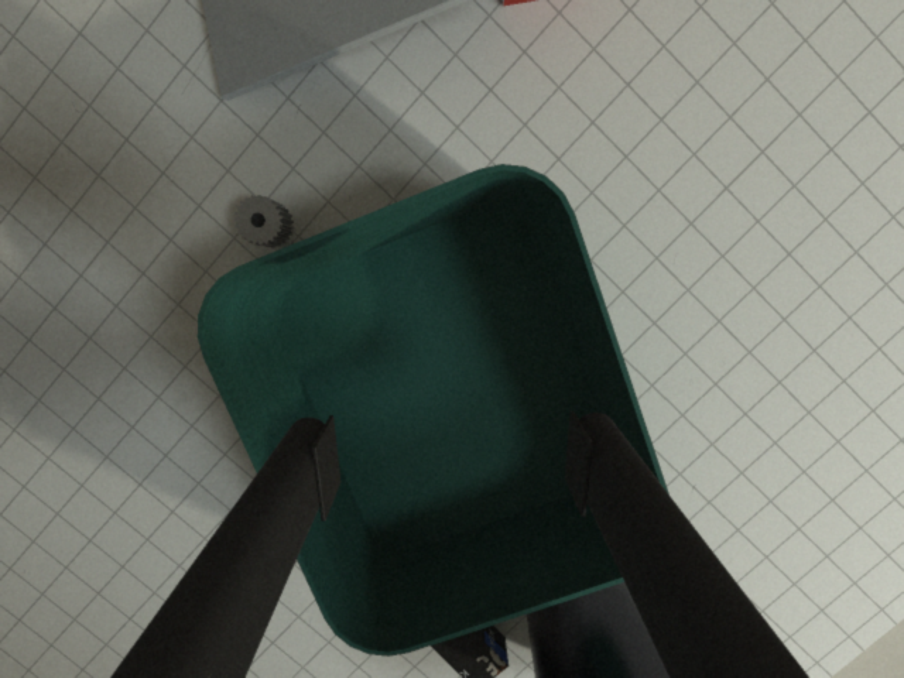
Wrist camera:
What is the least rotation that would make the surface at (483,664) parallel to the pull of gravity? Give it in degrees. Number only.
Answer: 90
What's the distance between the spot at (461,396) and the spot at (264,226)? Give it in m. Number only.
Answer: 0.130
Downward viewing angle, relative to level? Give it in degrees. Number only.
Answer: 82
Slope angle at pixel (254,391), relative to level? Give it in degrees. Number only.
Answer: 90
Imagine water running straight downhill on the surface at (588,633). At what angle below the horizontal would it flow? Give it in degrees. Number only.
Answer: 88
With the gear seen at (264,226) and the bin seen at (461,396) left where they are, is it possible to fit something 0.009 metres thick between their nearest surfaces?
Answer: Yes
